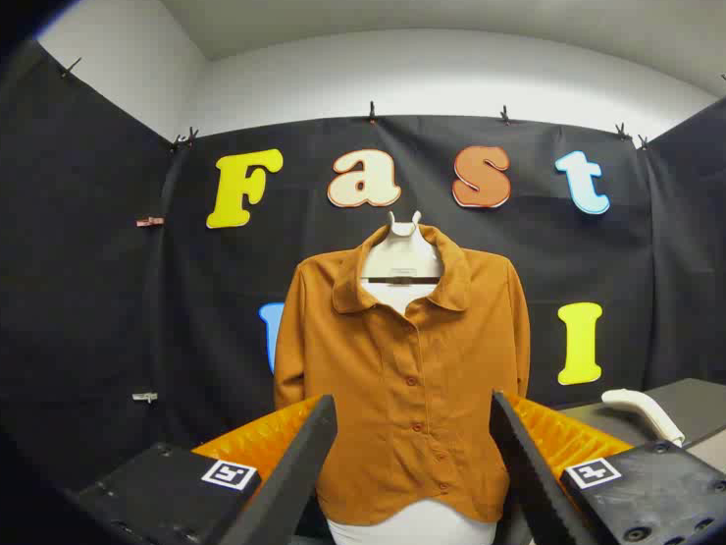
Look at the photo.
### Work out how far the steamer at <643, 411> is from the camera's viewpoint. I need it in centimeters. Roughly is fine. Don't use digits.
Thirty-three centimetres.

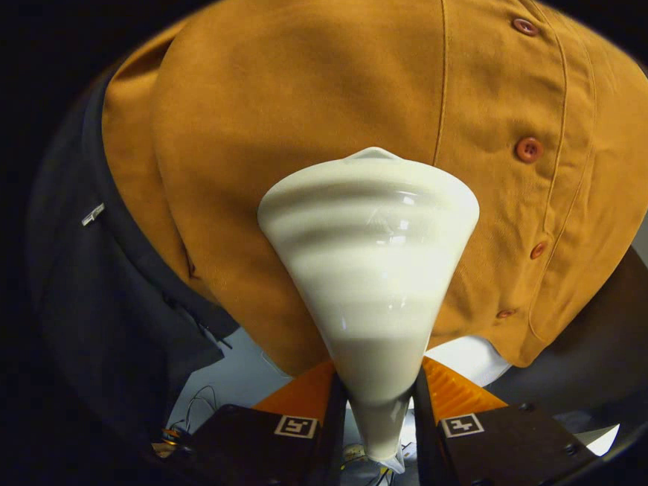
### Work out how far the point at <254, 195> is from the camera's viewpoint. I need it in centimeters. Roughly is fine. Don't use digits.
Eleven centimetres.

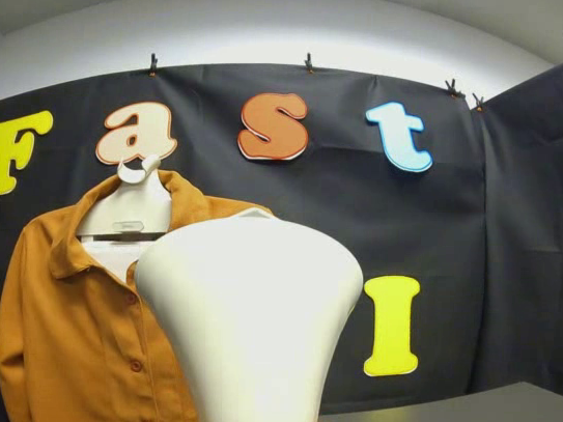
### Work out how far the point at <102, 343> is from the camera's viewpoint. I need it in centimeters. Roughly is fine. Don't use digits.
Thirty-four centimetres.

